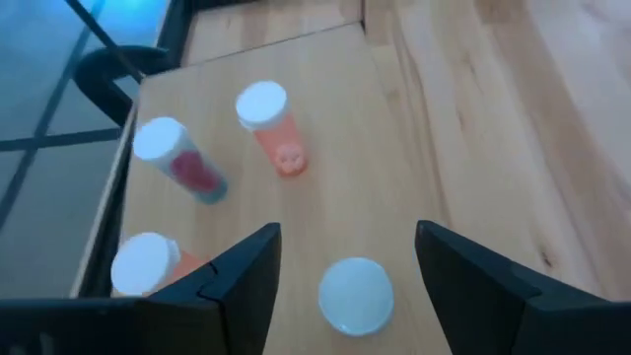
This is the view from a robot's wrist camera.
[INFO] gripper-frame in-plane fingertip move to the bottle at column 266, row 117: 3.6 cm left; 3.1 cm up
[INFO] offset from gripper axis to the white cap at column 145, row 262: 8.2 cm left; 2.1 cm down
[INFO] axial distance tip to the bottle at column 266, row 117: 6.2 cm
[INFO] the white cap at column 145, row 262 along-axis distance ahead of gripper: 1.5 cm
